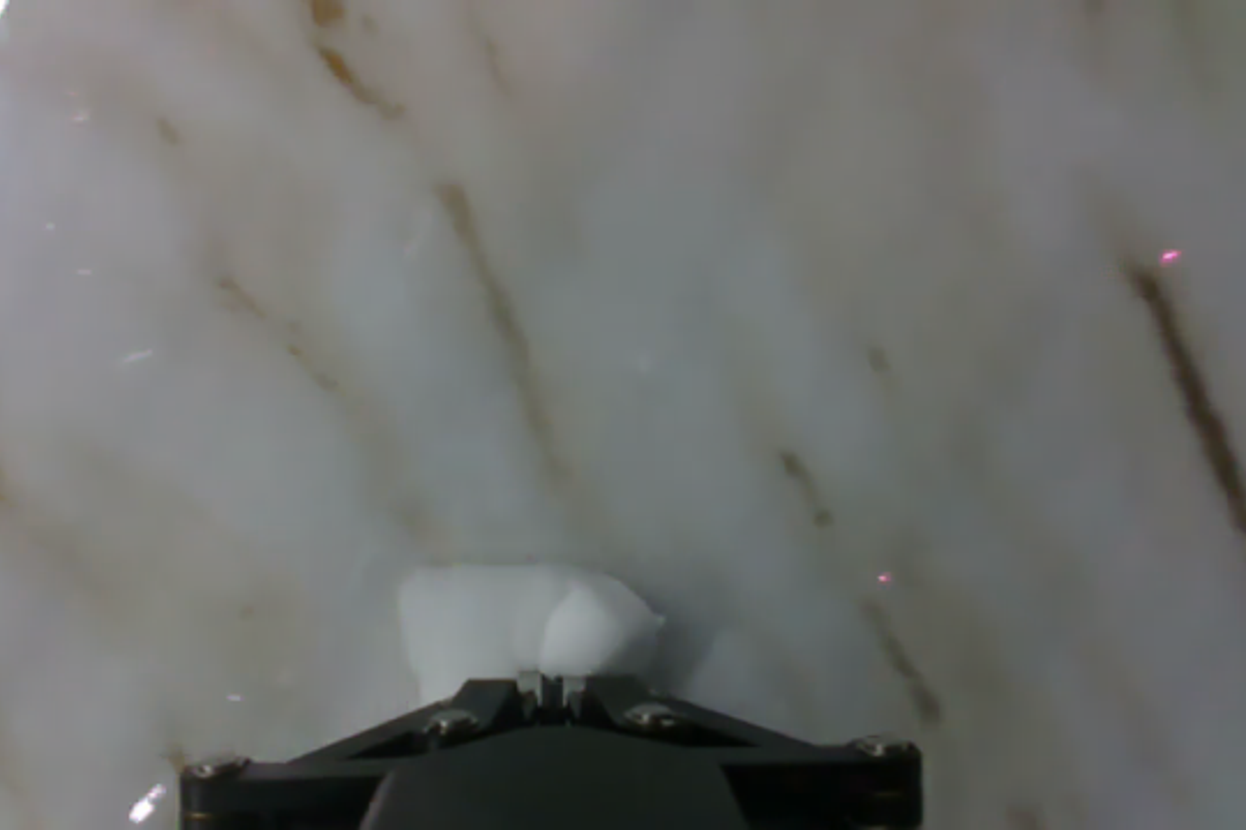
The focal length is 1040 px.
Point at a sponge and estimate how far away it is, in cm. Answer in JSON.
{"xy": [524, 623], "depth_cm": 24.8}
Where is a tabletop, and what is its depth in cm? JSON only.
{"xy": [751, 275], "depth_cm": 26.6}
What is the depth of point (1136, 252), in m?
0.26
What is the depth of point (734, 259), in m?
0.27
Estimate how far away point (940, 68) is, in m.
0.26
